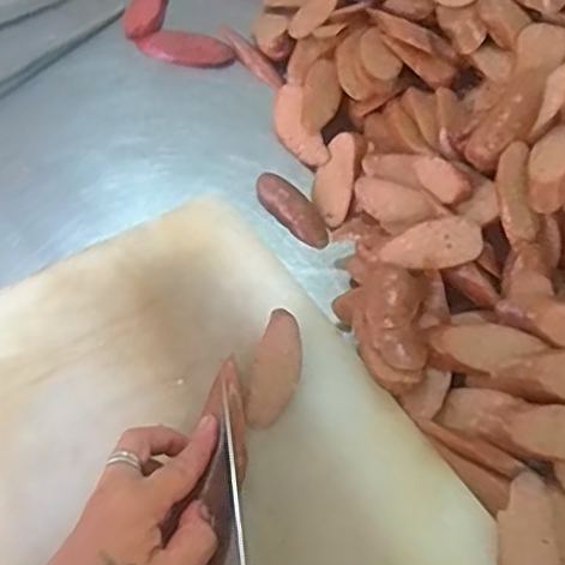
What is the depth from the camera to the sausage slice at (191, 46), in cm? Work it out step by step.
Edges: (135, 43), (235, 55)
Physical size across the view ≈ 10.1 cm
Apparent size = √((235 - 135)² + (55 - 43)²) = 101 px
Focal length ≈ 720 px
Distance from the camera = focal length · physical size / apparent size = 720 · 10.1 / 101 = 72.0 cm
